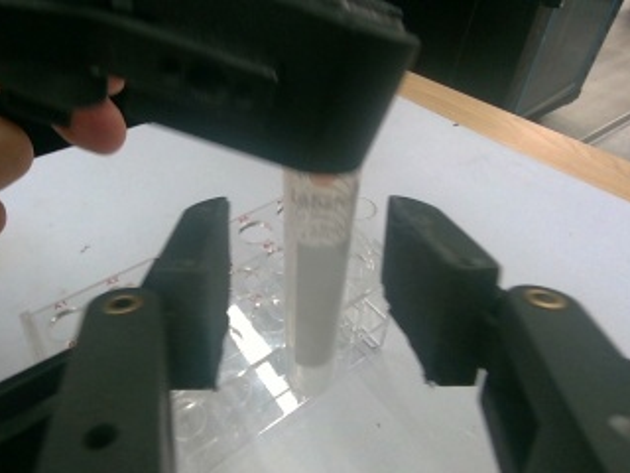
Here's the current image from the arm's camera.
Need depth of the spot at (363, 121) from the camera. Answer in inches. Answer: Estimated at 2.2 inches.
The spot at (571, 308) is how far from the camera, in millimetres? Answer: Estimated at 85 millimetres.
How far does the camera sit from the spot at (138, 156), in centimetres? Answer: It's roughly 38.9 centimetres from the lens.
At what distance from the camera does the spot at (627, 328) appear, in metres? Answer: 0.271 metres or so.
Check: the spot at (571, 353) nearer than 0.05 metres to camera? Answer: no
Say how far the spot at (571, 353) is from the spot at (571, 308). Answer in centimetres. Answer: Roughly 1.5 centimetres in a straight line.
